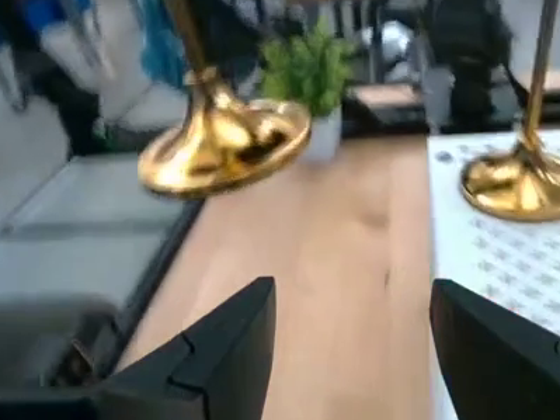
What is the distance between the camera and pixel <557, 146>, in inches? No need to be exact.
10 in

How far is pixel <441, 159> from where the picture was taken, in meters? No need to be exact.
0.28 m

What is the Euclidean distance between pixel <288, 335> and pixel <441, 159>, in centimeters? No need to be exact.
20 cm

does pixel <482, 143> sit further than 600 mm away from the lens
no

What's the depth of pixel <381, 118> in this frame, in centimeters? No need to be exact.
63 cm

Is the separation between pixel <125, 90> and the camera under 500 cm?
yes

